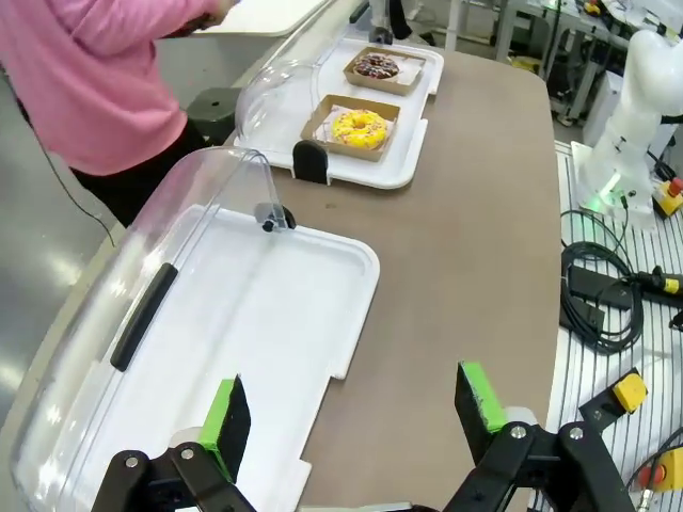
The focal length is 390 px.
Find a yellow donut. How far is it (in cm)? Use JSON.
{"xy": [359, 128], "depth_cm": 62.7}
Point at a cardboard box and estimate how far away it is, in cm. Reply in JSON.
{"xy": [354, 79], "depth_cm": 71.6}
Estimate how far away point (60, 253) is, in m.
1.699
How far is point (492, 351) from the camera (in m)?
0.447
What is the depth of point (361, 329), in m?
0.452
